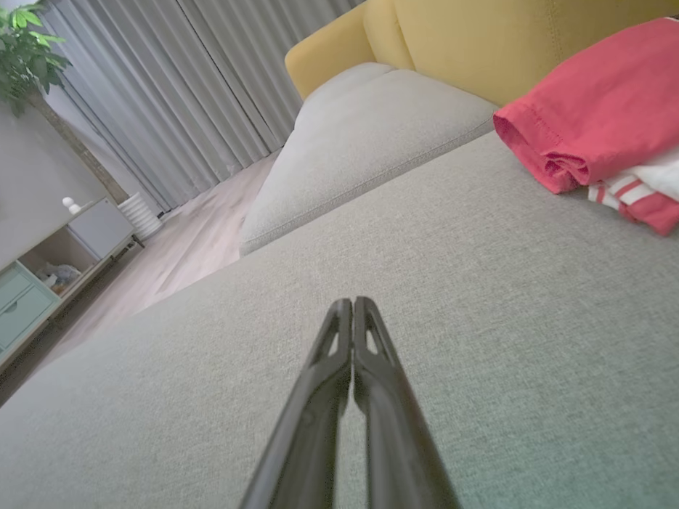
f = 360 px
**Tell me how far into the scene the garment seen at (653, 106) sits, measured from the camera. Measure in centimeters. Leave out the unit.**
20.7

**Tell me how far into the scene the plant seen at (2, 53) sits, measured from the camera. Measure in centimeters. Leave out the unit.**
249.1

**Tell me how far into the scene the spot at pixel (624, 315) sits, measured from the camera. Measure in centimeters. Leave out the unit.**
15.8

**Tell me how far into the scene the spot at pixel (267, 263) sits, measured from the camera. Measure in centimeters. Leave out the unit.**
39.9

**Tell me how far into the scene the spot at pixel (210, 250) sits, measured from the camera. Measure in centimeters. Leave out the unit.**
200.1

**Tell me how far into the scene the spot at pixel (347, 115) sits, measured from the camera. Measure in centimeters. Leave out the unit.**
98.8

